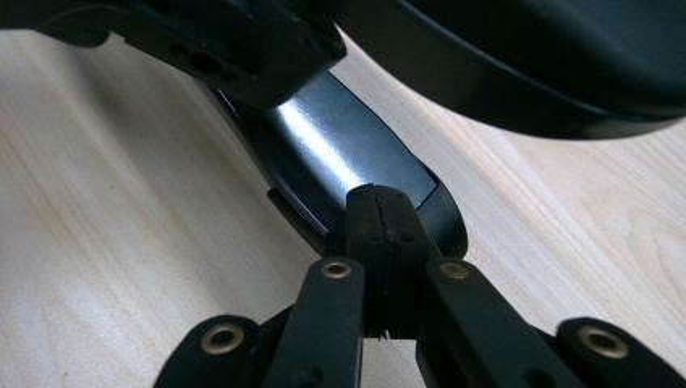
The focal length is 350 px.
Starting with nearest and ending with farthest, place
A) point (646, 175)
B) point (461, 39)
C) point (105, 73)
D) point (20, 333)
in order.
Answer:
point (461, 39) → point (20, 333) → point (105, 73) → point (646, 175)

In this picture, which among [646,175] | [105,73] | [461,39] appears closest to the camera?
[461,39]

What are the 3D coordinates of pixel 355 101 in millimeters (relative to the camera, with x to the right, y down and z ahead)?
(5, -35, 132)

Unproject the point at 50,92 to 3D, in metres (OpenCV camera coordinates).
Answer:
(-0.106, -0.037, 0.127)

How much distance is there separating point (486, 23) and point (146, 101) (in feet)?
0.425

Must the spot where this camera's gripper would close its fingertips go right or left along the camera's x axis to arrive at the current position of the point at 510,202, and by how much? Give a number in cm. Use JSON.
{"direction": "right", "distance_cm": 6.0}

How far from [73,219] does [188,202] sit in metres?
0.035

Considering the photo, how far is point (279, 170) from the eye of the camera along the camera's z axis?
0.117 metres

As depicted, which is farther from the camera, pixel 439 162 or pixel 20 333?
pixel 439 162

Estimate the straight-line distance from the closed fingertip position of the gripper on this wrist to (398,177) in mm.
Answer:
19

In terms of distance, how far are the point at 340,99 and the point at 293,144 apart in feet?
0.086

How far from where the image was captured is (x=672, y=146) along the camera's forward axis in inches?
6.87

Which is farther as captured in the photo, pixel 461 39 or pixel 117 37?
pixel 117 37

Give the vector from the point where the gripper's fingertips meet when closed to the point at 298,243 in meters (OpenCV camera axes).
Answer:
(-0.024, 0.011, 0.010)

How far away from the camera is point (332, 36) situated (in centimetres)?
7.6

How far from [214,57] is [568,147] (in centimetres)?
16.0

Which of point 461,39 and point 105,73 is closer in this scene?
point 461,39

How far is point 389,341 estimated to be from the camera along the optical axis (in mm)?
115

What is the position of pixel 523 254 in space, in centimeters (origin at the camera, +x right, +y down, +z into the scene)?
(7.0, 2.4, 13.6)

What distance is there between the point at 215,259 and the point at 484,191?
0.348 feet

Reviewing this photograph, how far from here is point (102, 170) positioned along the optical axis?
0.120m

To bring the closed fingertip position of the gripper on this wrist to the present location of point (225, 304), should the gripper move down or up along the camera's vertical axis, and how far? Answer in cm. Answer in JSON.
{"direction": "down", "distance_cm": 2.9}

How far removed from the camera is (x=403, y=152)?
126 millimetres

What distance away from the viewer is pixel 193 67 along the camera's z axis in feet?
0.228

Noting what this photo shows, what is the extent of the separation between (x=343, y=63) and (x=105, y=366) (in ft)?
0.455

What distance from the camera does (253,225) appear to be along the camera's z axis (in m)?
0.122

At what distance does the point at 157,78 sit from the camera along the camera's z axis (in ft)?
0.448
